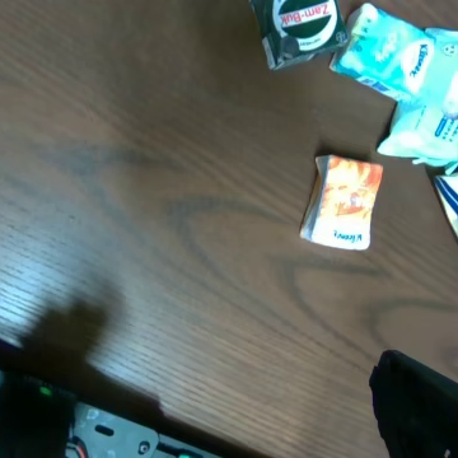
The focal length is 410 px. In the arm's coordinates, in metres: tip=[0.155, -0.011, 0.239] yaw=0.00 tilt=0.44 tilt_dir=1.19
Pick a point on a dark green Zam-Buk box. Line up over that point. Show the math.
Dark green Zam-Buk box: pixel (300, 24)
Where the gripper would land: (116, 254)
Error right in the image ≈ 0.144 m
Error up in the image ≈ 0.186 m
Image right, in the arm's axes = (cos(yaw), sin(yaw)) = (cos(0.00), sin(0.00)) = (1.000, 0.000)
Image up, in the arm's axes = (-sin(yaw), cos(yaw)) = (0.000, 1.000)
Move = error right × image right + error up × image up = 0.144 × (1.000, 0.000) + 0.186 × (0.000, 1.000) = (0.144, 0.186) m
Target = tip + move = (0.155, -0.011) + (0.144, 0.186) = (0.299, 0.175) m
Distance to move = √(0.144² + 0.186²) = 0.235 m
Lined up already (within 0.02 m)? 0.235 ≥ 0.02, so no
